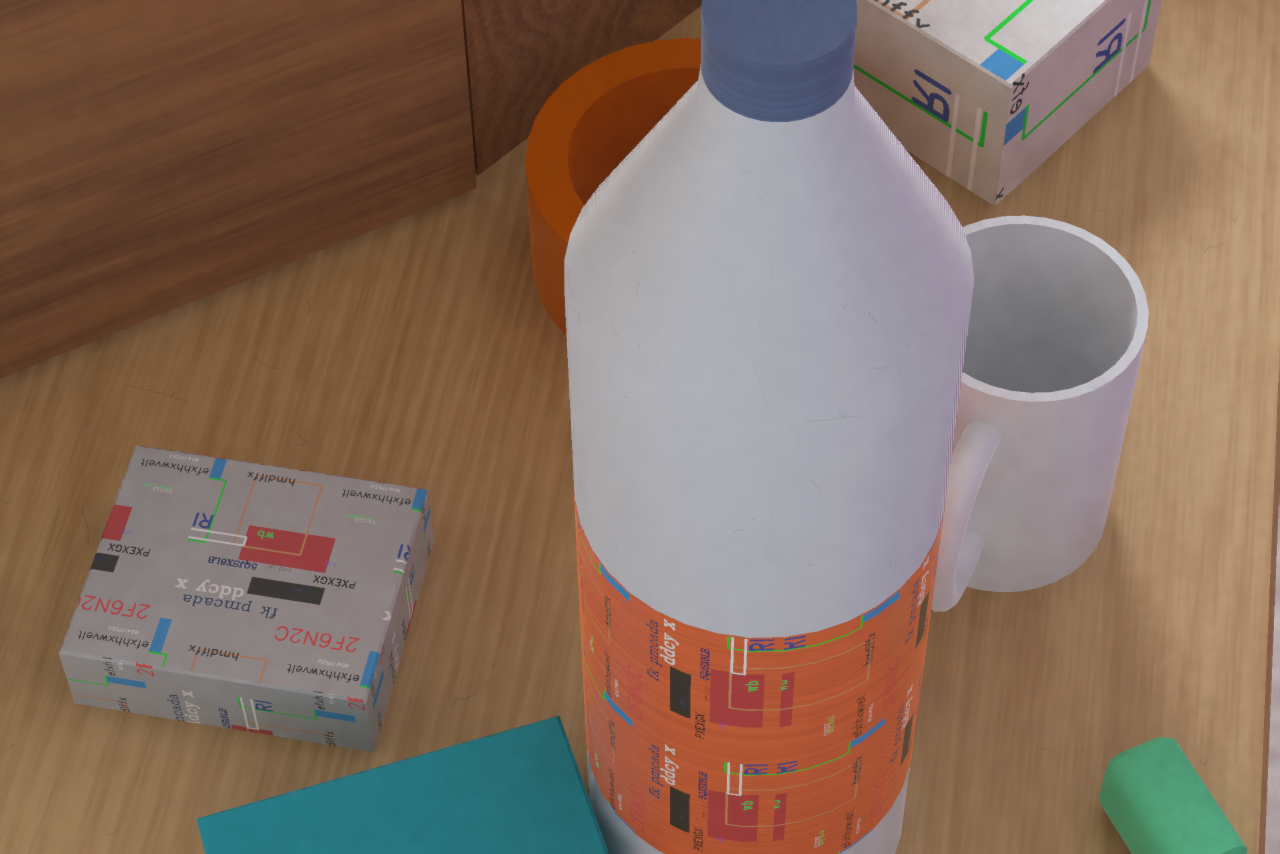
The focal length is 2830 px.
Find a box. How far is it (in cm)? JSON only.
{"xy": [250, 598], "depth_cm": 80.3}
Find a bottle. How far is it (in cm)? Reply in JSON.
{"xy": [761, 450], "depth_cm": 58.6}
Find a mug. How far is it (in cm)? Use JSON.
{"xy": [1045, 442], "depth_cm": 77.6}
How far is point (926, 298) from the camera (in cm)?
58.6
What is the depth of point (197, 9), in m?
0.810
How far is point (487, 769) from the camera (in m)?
0.761
